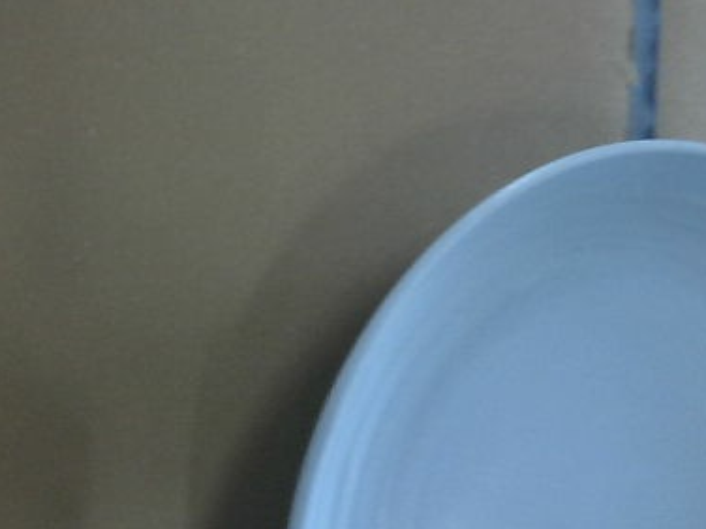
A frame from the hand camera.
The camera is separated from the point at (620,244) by 9 inches.
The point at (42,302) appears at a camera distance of 7 inches.
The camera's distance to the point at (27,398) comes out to 7 inches.
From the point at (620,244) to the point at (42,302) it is 6 inches.
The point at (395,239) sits 8 inches from the camera.
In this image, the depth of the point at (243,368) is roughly 8 inches.
